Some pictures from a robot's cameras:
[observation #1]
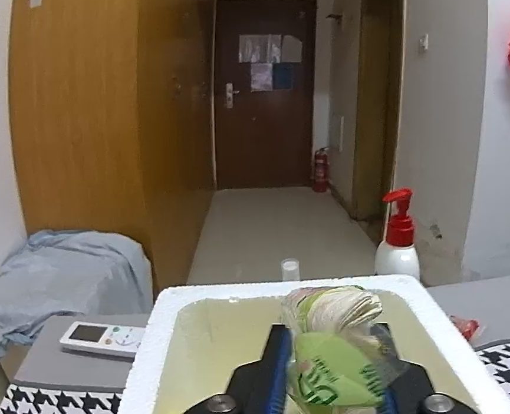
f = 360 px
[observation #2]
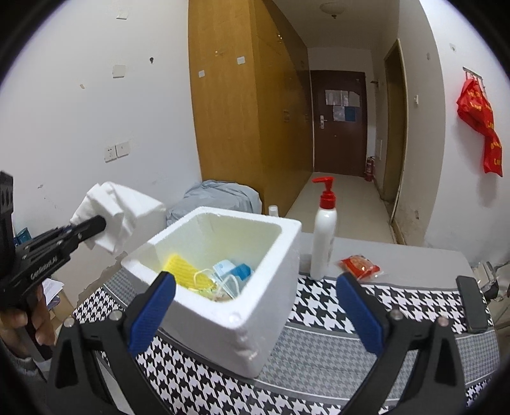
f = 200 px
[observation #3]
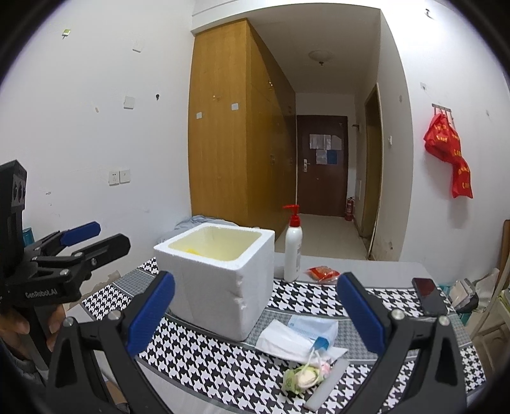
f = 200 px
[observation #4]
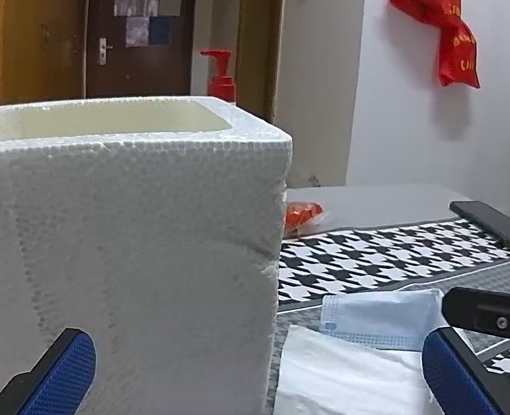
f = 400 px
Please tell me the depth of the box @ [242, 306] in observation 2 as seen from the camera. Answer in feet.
0.5 ft
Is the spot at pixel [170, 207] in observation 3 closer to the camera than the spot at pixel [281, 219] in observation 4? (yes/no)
no
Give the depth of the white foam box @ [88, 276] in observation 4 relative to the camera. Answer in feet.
0.5 ft
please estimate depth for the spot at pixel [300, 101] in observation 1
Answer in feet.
12.1 ft
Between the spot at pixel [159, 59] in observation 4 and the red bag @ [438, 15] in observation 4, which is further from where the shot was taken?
the spot at pixel [159, 59] in observation 4
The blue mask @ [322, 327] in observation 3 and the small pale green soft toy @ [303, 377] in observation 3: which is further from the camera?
the blue mask
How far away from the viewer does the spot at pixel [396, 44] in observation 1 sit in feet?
6.6 ft
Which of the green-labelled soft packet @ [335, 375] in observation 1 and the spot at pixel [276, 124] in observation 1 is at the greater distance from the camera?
the spot at pixel [276, 124] in observation 1
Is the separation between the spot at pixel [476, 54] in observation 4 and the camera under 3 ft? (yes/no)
no
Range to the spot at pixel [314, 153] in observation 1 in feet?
12.5 ft
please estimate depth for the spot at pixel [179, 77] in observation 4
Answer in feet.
12.1 ft
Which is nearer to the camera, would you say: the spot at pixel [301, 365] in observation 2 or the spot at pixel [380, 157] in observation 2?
the spot at pixel [301, 365] in observation 2
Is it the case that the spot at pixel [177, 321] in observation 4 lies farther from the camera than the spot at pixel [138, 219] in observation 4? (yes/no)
yes
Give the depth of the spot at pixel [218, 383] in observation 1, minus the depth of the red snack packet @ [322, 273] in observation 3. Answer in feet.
-0.8 ft
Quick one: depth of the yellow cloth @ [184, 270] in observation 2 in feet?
0.9 ft
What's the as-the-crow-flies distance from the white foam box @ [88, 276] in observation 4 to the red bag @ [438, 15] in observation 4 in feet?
5.2 ft
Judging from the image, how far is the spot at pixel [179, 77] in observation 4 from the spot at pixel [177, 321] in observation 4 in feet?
12.6 ft
